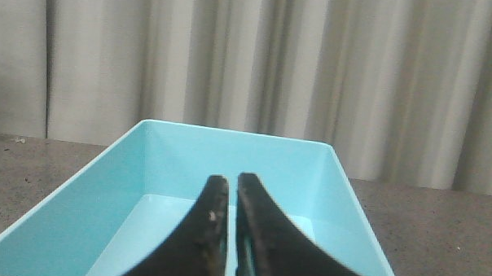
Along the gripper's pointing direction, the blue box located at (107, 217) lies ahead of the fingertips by twenty-four centimetres.
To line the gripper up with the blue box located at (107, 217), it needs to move twelve centimetres to the left.
